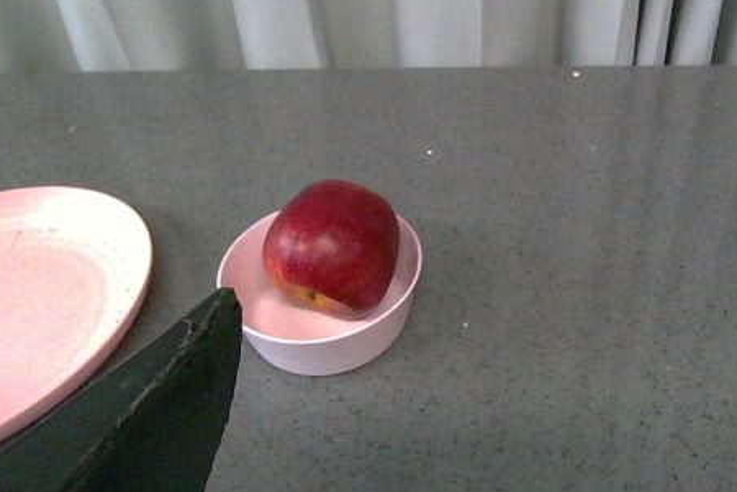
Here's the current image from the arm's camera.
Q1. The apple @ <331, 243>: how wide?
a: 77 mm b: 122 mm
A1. a

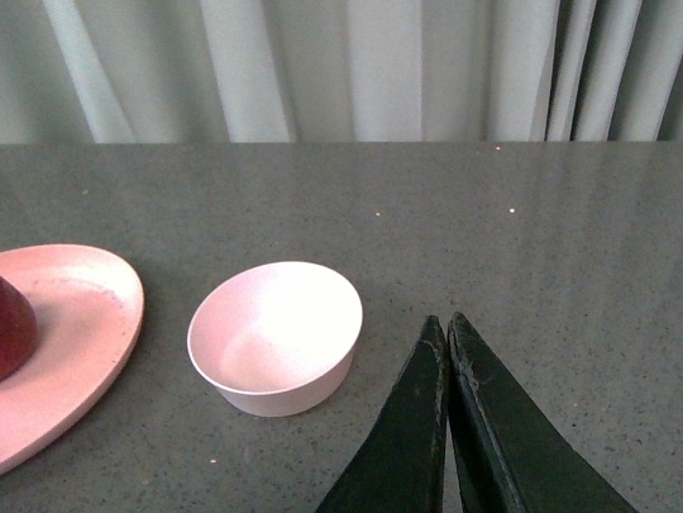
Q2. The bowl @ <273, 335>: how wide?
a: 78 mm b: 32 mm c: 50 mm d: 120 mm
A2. d

